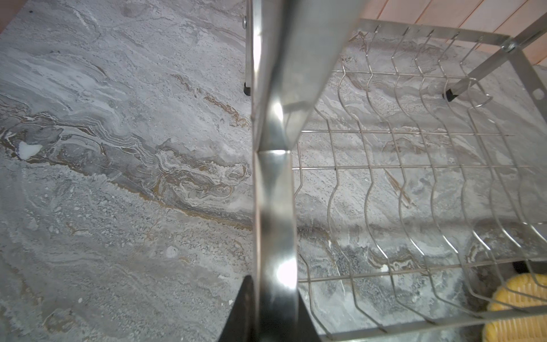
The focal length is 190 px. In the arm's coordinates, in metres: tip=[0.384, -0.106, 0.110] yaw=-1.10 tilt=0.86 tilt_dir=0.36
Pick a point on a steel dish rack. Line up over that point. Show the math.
Steel dish rack: pixel (399, 175)
Spot straight below the gripper: (253, 274)
Gap right in the picture ≈ 0.184 m
Gap up in the picture ≈ 0.103 m
Picture right, in the arm's axes = (cos(yaw), sin(yaw)) = (cos(-1.10), sin(-1.10)) = (0.454, -0.891)
Picture up, in the arm's axes = (-sin(yaw), cos(yaw)) = (0.891, 0.454)
Move = gap right × picture right + gap up × picture up = 0.184 × (0.454, -0.891) + 0.103 × (0.891, 0.454) = (0.175, -0.117) m
Goal = tip + move = (0.384, -0.106) + (0.175, -0.117) = (0.559, -0.223) m
Distance to move = √(0.175² + (-0.117)²) = 0.211 m
Lined up to begin with (within 0.02 m)? 0.211 ≥ 0.02, so no
